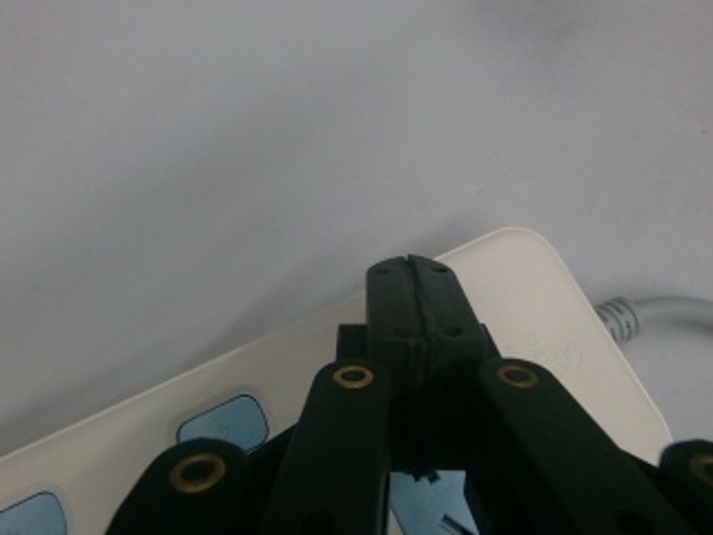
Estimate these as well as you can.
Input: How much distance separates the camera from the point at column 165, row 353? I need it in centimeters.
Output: Its depth is about 13.7 centimeters.
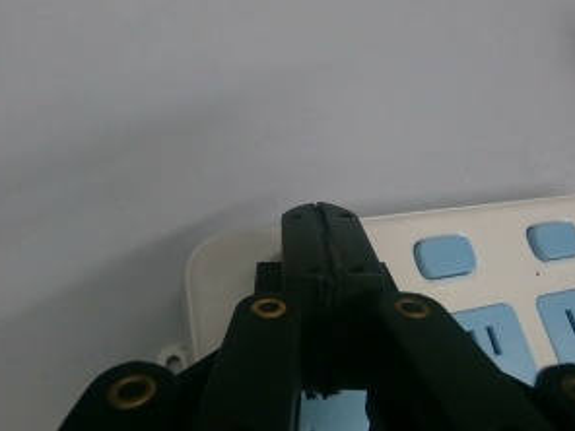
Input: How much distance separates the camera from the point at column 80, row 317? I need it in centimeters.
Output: Its depth is about 12.4 centimeters.
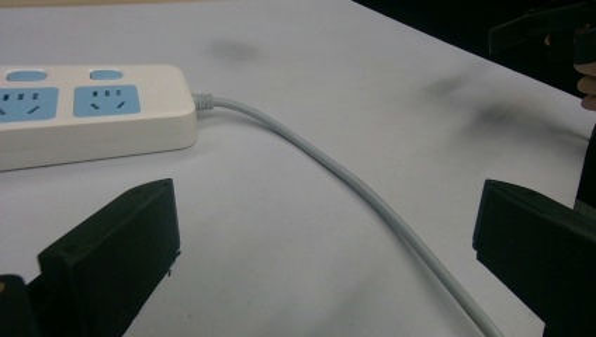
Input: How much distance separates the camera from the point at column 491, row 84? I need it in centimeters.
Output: Its depth is about 42.3 centimeters.
